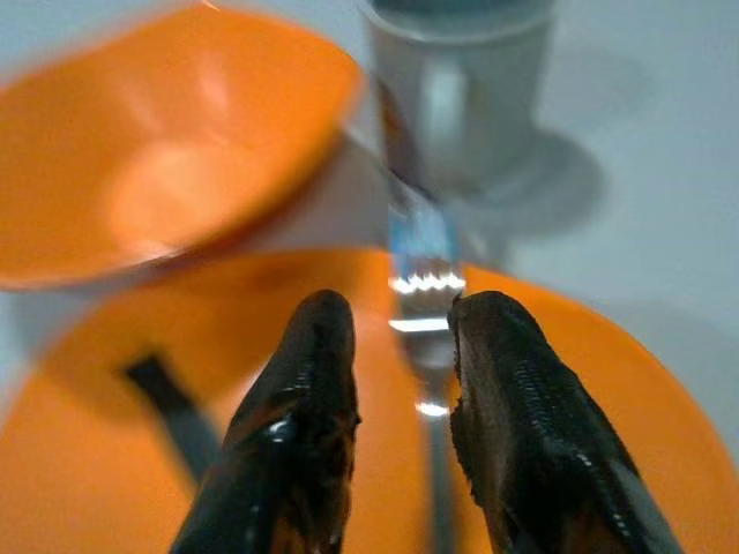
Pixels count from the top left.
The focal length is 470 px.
Query: Ranking the point at (216, 47) and the point at (140, 416) by distance from the camera, which comes out farther?
Result: point at (216, 47)
Query: Which of these is closer to the viewer: the point at (152, 49) or the point at (674, 425)?
Result: point at (674, 425)
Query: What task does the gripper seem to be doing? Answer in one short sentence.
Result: The gripper seems to be picking up or placing a fork among some dishes.
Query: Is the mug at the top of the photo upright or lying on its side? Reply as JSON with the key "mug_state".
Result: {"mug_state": "upright"}
Query: Is the distance from the camera to the point at (477, 184) smaller than the distance from the camera to the fork at (425, 289)?
Result: no
Query: What is the depth value of the point at (103, 403)? In cm, please. Round it. Just the number.
Result: 17
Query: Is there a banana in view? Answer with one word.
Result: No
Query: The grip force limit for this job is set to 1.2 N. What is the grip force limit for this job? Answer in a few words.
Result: 1.2 N
